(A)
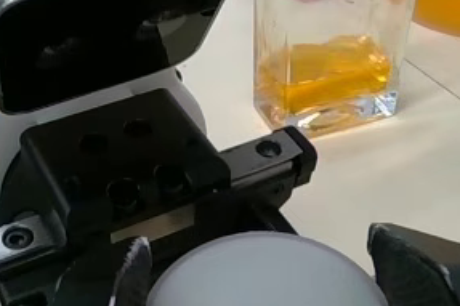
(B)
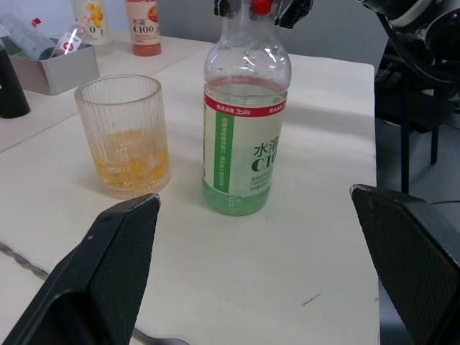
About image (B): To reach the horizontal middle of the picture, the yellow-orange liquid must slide right.
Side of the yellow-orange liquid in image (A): right.
